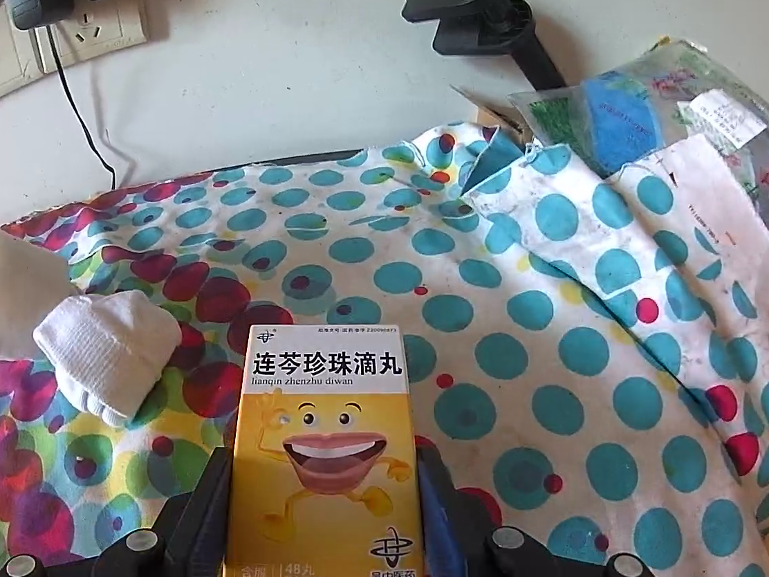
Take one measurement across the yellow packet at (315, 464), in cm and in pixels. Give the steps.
Real span ≈ 4.8 cm
Opposite edges: (233, 464), (415, 464)
Span in pixels = 415 - 233 = 182 px
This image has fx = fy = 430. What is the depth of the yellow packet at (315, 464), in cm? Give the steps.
Distance from the camera = focal length · real span / span in pixels = 430 · 4.8 / 182 = 11.3 cm
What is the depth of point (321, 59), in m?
0.268
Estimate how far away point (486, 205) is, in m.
0.202
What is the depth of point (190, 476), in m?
0.142
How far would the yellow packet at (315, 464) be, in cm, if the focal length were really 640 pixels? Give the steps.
Distance from the camera = focal length · real span / span in pixels = 640 · 4.8 / 182 = 16.9 cm
